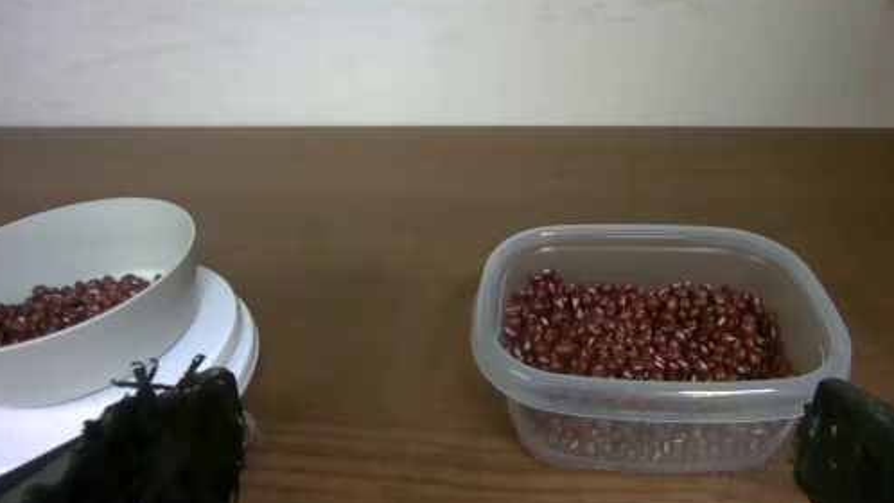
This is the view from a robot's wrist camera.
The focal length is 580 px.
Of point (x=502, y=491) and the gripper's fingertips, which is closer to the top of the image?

The gripper's fingertips are nearer the top of the image than point (x=502, y=491).

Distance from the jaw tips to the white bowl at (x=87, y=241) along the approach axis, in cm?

Looks like 21 cm.

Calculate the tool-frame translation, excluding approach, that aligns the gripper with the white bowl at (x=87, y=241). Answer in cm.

Go 25 cm left and 9 cm down.

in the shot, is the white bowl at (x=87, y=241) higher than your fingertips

Yes.

